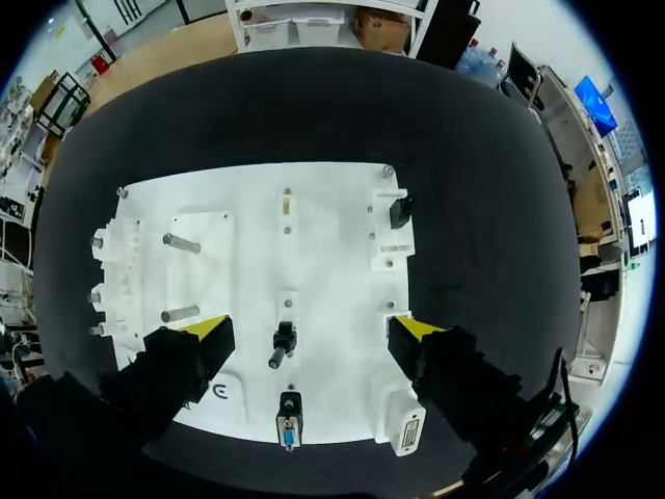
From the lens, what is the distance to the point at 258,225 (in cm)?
16.9

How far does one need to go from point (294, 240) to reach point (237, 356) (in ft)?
0.343

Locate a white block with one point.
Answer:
(394, 234)

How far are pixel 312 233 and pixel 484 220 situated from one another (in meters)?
0.183

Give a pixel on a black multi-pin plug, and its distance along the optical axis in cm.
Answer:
(290, 421), 10.6 cm

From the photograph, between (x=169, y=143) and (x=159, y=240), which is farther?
(x=169, y=143)

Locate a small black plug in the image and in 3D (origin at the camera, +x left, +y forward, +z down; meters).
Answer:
(281, 340), at (0.023, 0.120, 0.058)

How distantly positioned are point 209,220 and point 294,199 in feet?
0.237

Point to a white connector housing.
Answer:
(404,431)

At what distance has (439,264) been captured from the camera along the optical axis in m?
0.176

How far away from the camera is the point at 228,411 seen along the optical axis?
0.138 meters

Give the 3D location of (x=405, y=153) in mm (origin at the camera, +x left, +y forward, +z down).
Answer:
(-85, 195, -89)

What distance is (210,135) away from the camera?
0.631 feet

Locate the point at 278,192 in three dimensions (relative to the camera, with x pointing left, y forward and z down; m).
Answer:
(0.034, 0.175, -0.041)

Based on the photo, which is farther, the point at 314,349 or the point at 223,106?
the point at 223,106

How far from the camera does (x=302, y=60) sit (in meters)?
0.219

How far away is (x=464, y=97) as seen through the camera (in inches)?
8.83

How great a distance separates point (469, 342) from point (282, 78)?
0.301 meters

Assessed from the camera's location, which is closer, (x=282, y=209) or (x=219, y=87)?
(x=282, y=209)

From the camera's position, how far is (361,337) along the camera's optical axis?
0.157 m

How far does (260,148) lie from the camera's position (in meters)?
0.190
